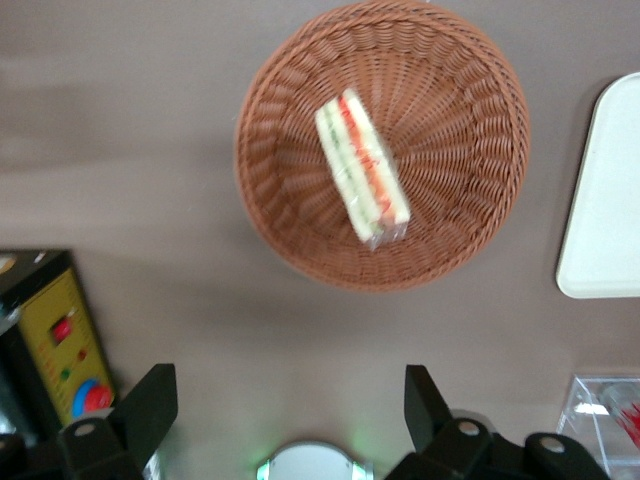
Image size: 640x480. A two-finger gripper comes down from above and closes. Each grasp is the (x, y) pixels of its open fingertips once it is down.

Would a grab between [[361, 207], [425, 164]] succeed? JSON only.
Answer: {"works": false, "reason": "finger_hits_object"}

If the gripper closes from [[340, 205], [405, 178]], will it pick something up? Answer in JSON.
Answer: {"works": true}

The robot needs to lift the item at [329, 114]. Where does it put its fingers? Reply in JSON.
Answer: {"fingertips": [[337, 209], [400, 166]]}

